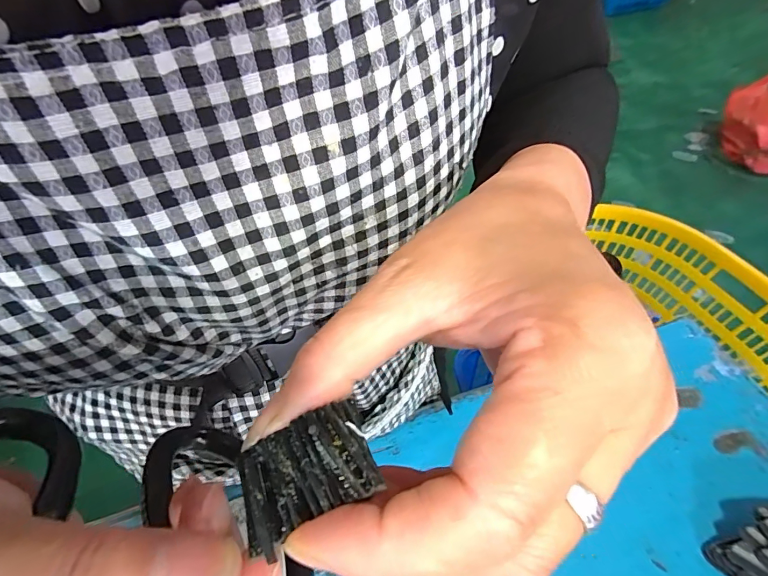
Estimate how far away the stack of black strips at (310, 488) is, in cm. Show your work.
Opposite edges: (350, 399), (252, 556)
Physical size ~ 4.0 cm
Size in pixels = sqrt((350 - 252)**2 + (556 - 399)**2) = 185 px
Focal length ~ 420 px
Distance from the camera = focal length * physical size / size in pixels = 420 * 4.0 / 185 = 9.1 cm
